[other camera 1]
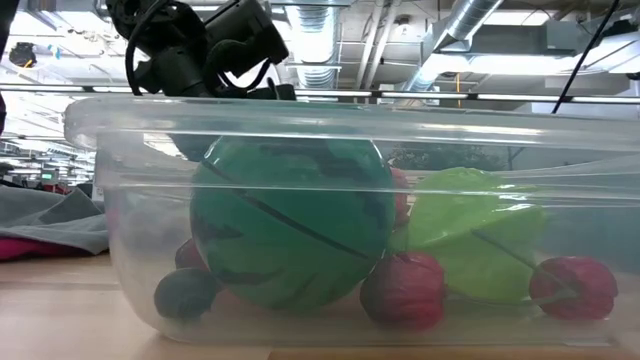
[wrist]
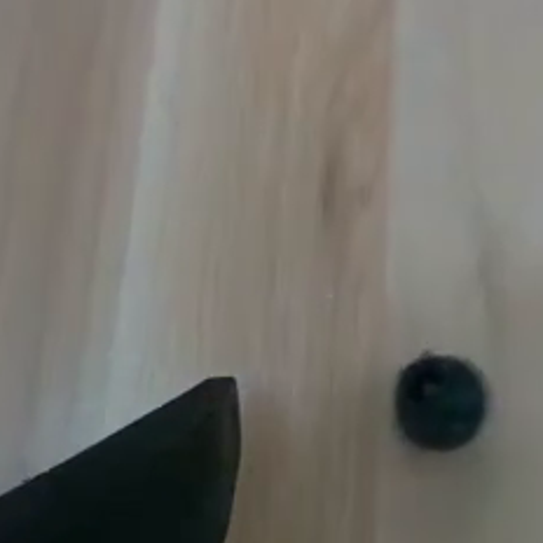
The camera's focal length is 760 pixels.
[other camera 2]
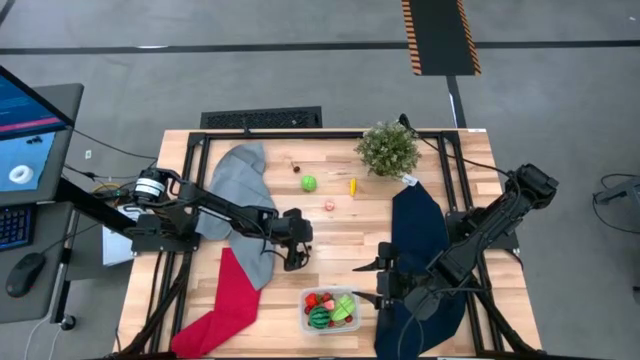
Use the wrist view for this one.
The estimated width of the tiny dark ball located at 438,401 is 15 millimeters.
